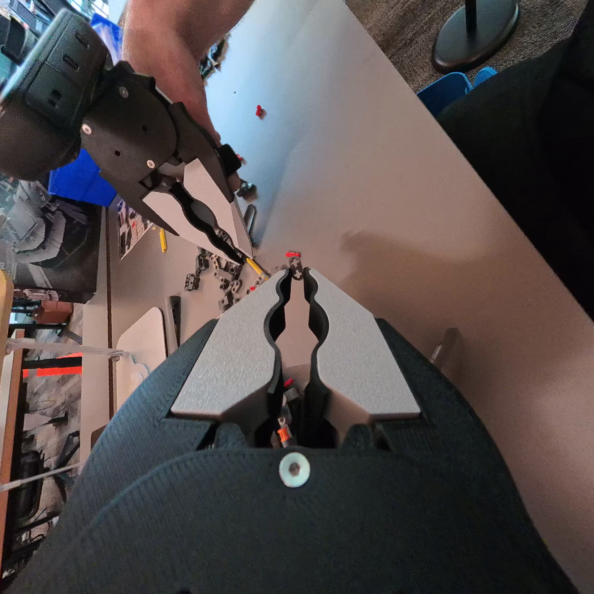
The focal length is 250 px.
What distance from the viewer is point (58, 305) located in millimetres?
3343

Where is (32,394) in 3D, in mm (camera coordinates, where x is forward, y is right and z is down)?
(4000, -4238, 1562)

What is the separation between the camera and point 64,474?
2476 mm

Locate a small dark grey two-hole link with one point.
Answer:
[296, 267]

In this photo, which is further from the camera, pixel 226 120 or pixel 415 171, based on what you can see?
pixel 226 120

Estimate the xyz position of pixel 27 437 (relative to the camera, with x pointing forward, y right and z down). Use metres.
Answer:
(4.041, -4.377, 2.280)

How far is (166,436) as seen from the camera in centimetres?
5.8

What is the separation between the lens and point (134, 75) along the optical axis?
0.519 ft

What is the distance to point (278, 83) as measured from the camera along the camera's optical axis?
0.279 metres

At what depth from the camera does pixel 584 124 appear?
19.6cm

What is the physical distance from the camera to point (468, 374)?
0.144 m

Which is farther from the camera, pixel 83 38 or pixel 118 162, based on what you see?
pixel 118 162

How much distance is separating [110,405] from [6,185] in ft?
1.598

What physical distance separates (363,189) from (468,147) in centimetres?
21.0

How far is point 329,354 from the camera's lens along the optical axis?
80 mm

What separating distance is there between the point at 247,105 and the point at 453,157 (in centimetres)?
26.5

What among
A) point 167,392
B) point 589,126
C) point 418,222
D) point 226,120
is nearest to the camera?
point 167,392

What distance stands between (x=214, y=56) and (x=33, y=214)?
1.604 feet
